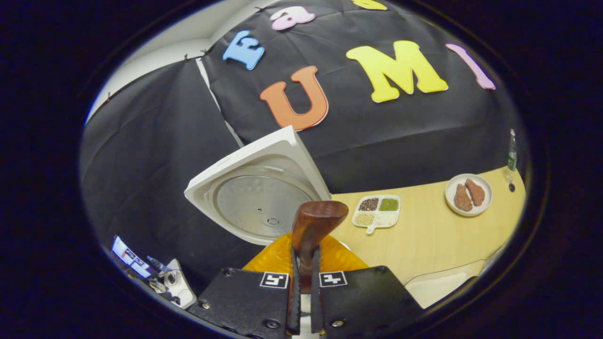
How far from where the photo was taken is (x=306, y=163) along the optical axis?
0.518 ft

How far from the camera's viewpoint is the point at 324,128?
617mm

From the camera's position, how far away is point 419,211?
36.9cm

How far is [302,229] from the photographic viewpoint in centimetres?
8.3

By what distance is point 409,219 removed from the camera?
37.0cm

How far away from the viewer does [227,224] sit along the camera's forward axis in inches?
9.31

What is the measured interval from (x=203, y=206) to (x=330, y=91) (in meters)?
0.611

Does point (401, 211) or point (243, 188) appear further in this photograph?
point (401, 211)

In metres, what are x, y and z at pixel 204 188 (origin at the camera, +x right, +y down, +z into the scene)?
(-0.146, 0.026, 0.191)

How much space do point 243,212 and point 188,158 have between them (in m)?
0.754

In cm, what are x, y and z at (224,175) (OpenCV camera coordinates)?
(-10.1, 0.4, 17.6)

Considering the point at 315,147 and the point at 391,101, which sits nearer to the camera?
the point at 391,101

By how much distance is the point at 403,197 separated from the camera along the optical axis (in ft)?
1.537

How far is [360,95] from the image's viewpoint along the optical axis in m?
0.488

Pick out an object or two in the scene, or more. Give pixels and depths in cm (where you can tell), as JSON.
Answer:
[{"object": "open lid", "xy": [256, 200], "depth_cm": 21.0}, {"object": "table", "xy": [424, 240]}, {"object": "wooden spoon", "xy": [313, 224], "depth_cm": 7.6}, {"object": "green bottle", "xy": [512, 150]}]

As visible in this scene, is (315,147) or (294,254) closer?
(294,254)

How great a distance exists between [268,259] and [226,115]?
2.811 feet

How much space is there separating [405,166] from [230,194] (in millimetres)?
633
